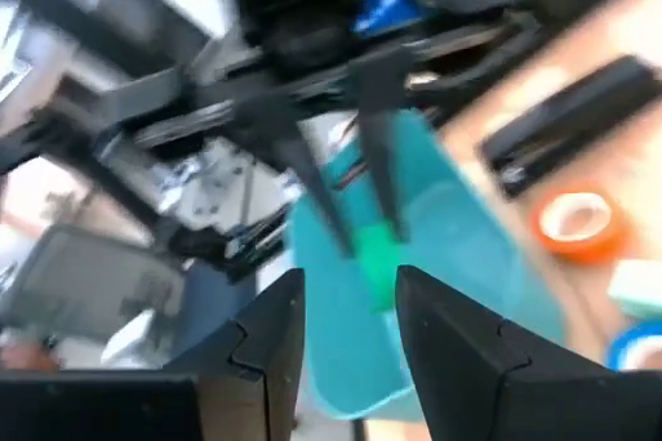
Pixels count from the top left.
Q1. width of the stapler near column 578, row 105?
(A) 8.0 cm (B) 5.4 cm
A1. B

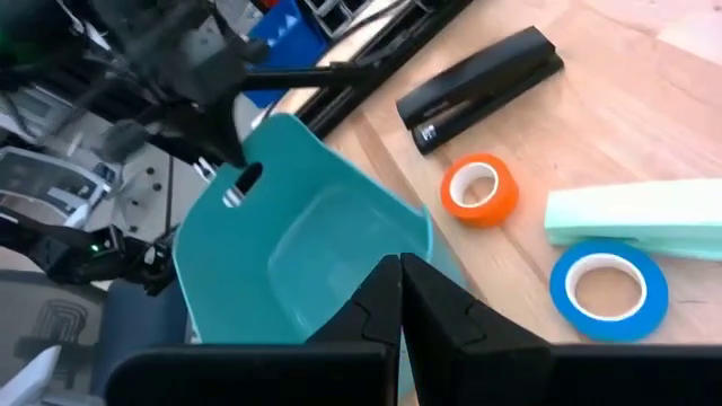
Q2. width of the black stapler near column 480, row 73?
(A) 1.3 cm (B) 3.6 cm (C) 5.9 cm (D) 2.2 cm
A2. C

